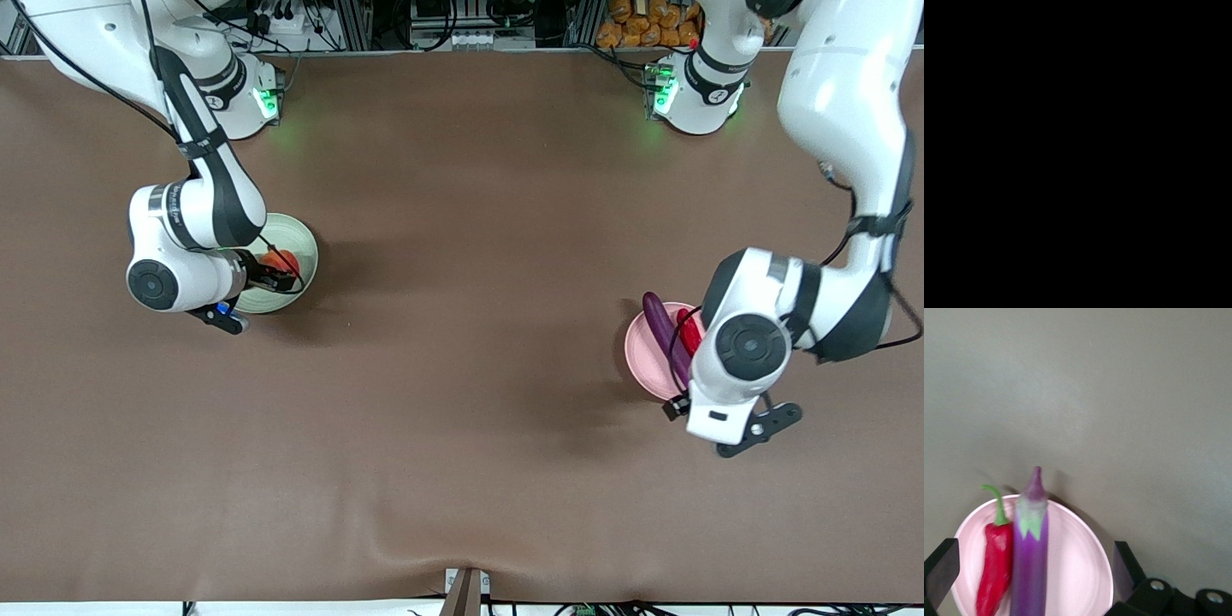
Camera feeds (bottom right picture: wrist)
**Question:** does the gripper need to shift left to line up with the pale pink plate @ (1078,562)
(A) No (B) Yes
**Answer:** A

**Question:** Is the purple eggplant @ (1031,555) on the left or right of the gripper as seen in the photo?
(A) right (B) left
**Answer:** B

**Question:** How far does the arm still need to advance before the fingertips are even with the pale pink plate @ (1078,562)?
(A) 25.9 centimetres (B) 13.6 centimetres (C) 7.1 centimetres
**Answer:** B

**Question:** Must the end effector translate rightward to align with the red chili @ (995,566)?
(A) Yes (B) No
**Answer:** B

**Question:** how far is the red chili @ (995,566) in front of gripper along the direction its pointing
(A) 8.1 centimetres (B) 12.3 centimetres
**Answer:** B

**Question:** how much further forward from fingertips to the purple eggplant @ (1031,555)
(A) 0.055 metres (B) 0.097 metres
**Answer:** B

